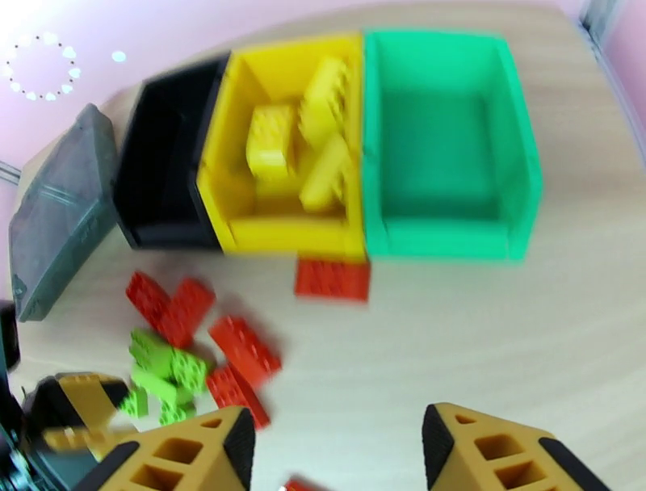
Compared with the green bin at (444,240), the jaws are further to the left in the image.
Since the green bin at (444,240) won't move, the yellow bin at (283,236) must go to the right in the image to meet it.
